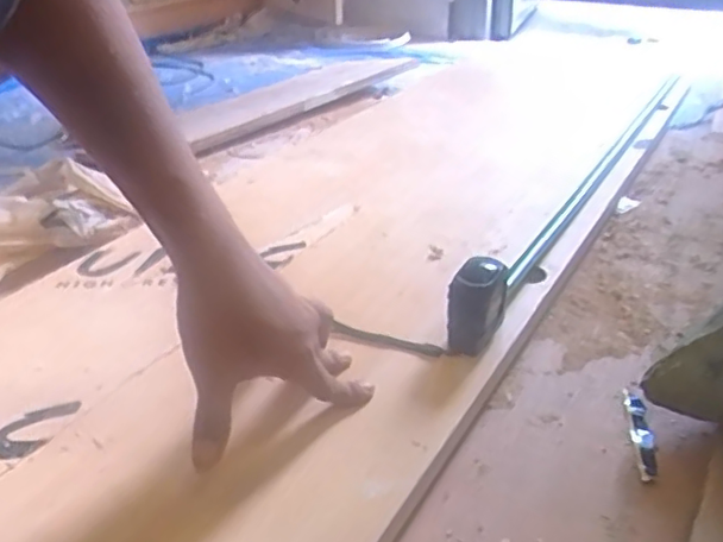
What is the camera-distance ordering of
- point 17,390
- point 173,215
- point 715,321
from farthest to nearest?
point 17,390, point 715,321, point 173,215

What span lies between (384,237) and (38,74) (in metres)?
0.44

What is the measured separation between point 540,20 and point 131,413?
2347 millimetres

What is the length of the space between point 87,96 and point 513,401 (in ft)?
1.23

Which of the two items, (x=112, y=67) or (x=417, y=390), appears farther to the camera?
(x=417, y=390)

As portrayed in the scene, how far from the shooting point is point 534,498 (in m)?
0.48

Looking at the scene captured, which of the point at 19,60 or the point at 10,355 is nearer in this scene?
the point at 19,60

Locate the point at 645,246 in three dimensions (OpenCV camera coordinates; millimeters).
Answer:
(307, -26, 773)

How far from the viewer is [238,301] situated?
0.42m

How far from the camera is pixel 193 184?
0.40 m

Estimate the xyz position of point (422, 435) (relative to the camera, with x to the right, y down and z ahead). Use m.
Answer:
(0.042, 0.112, 0.485)

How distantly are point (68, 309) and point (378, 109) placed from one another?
68.3 centimetres

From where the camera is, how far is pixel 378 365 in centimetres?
56.2

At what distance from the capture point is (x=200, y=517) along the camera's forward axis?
0.43 m

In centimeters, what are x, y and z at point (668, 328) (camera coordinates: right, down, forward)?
(27.4, 5.1, 63.7)

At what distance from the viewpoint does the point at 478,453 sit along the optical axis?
20.18 inches

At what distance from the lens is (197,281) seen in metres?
0.41

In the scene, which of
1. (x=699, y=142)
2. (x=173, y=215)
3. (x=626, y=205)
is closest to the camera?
(x=173, y=215)

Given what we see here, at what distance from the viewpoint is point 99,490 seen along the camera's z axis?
0.46m

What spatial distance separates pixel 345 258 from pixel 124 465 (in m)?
0.32

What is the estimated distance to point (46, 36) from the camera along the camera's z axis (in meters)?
0.35

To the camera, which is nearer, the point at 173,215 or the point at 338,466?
the point at 173,215

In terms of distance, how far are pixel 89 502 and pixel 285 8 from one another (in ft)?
5.89
